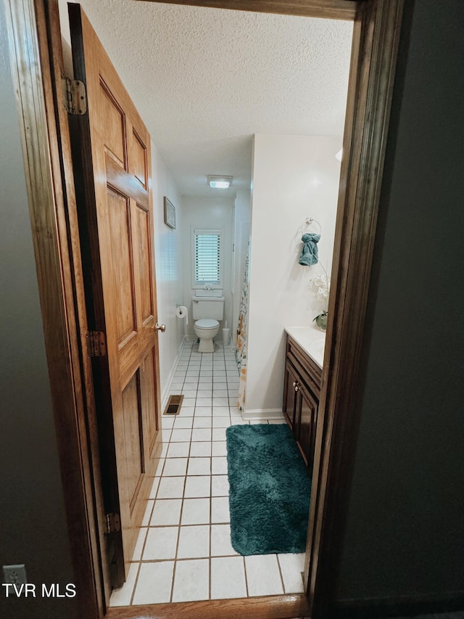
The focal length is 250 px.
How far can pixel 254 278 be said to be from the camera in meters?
2.15

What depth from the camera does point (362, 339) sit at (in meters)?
0.80

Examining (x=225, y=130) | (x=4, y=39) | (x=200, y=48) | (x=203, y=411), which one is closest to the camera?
(x=4, y=39)

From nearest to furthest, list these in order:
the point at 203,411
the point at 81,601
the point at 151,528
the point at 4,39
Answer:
the point at 4,39, the point at 81,601, the point at 151,528, the point at 203,411

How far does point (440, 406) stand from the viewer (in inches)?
33.3

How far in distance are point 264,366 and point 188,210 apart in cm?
304

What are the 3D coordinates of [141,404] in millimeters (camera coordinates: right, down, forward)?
(-500, 522, 1358)

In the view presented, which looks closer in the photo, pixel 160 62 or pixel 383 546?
pixel 383 546

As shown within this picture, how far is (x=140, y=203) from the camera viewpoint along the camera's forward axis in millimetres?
1344

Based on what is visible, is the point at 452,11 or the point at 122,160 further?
the point at 122,160

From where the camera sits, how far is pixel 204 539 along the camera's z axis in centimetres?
131

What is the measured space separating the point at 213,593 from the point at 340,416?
3.35 ft

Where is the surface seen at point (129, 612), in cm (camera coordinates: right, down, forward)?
(-42, 125, 102)

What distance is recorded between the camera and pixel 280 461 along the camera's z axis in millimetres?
1789

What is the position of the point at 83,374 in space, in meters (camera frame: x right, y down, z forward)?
(-0.50, 0.22, 0.84)

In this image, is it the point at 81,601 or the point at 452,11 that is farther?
the point at 81,601

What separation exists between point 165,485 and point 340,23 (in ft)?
8.30

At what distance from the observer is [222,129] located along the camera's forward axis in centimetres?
188

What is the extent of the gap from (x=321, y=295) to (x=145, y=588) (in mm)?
2101

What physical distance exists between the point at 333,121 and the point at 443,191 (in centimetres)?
141

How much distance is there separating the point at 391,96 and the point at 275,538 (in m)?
1.91

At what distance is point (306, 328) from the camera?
224cm

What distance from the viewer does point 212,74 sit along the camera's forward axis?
1.28m
